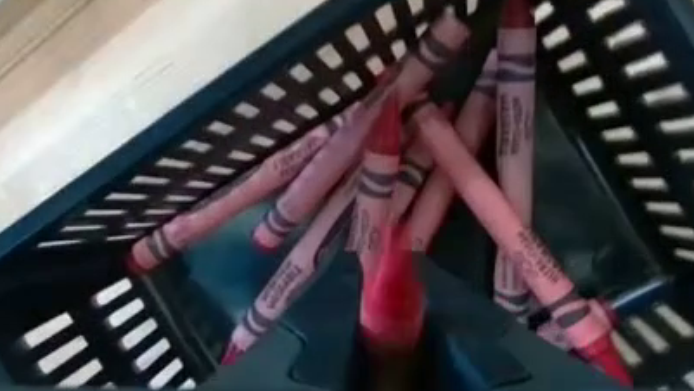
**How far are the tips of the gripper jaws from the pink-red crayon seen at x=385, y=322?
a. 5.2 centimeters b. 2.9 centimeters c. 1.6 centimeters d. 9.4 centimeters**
b

